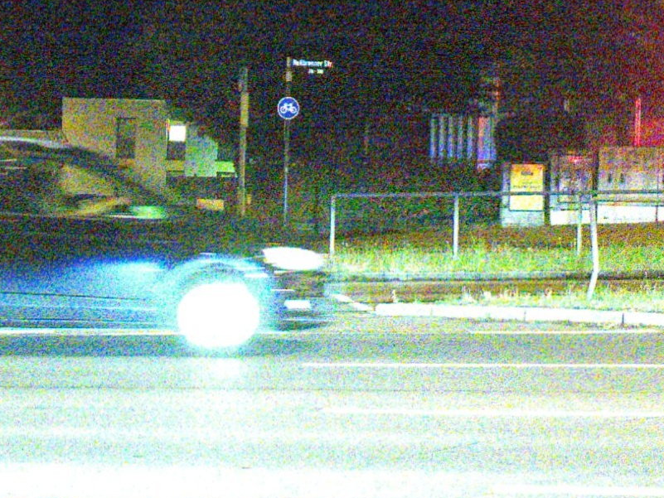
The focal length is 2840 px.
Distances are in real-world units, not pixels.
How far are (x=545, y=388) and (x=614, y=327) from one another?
5226 millimetres

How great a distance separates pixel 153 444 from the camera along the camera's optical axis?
15.4 m

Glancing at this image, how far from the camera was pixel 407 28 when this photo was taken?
2276 inches

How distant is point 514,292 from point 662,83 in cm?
2220

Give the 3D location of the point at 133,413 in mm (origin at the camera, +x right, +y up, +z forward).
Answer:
(-1186, -972, 16886)

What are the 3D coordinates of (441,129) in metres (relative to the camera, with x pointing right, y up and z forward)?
(2.75, 2.97, 71.52)

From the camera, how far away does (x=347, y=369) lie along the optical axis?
2016 cm

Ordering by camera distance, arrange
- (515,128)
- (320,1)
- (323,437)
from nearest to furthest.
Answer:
(323,437) → (320,1) → (515,128)

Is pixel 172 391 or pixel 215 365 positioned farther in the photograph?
pixel 215 365

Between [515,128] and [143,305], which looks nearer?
[143,305]

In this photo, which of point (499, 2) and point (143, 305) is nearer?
point (143, 305)

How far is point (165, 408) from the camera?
17.2 metres

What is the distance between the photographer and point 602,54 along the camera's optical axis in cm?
5308

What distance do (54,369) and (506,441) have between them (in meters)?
5.08

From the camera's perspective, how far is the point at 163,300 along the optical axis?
20900 millimetres

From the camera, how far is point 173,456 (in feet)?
48.3

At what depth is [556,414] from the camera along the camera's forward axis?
678 inches

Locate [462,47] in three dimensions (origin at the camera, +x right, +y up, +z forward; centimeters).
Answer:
(266, 411, 5843)

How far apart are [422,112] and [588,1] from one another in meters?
19.2

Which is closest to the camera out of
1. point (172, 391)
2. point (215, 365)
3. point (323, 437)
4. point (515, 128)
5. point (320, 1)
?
point (323, 437)

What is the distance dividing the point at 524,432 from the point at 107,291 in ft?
17.7

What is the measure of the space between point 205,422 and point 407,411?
1.43 meters

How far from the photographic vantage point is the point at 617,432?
16.3 m
